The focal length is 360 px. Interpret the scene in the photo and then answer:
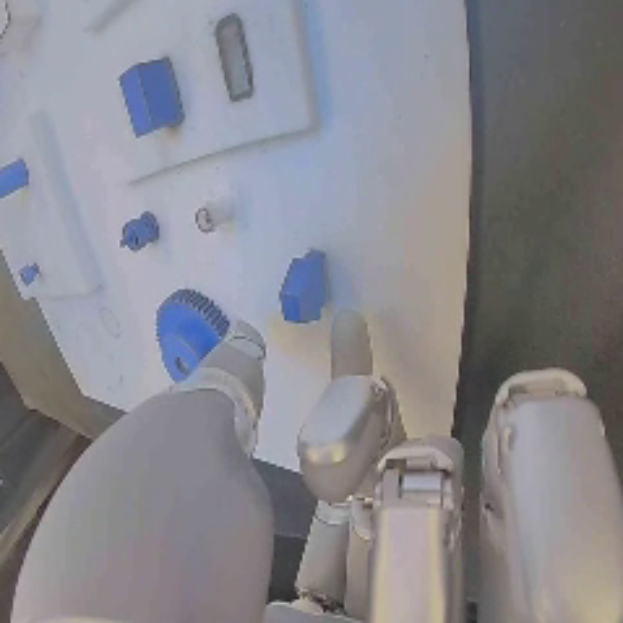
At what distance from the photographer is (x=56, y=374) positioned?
39.1cm

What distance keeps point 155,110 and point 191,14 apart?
1.31 inches

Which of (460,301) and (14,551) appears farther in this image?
(14,551)

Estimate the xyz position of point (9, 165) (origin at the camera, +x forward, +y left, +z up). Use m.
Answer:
(0.184, 0.199, 0.091)

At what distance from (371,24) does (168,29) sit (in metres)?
0.08

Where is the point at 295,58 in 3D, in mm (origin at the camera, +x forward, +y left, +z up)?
(112, 4, 69)

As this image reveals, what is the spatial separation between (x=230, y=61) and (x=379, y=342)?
0.11 m

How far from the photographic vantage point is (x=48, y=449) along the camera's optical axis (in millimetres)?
1077

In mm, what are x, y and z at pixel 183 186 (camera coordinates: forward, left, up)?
(164, 60, 50)

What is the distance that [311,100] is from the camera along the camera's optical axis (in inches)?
4.67

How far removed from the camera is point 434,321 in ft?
0.45

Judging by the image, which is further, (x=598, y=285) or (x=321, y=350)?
(x=321, y=350)

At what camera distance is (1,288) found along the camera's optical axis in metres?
0.37

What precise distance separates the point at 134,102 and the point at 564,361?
18.6 centimetres

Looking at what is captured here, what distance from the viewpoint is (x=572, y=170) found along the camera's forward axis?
10.0cm

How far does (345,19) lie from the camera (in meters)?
0.11

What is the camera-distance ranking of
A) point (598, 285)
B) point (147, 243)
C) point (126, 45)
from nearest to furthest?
point (598, 285)
point (126, 45)
point (147, 243)

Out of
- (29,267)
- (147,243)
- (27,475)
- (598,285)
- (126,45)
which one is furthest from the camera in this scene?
(27,475)

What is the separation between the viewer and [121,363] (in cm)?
27.3

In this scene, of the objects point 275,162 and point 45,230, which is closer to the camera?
point 275,162

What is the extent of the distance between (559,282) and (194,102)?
5.87 inches

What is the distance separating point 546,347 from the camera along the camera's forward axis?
0.12 meters

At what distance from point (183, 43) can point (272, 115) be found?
0.05m
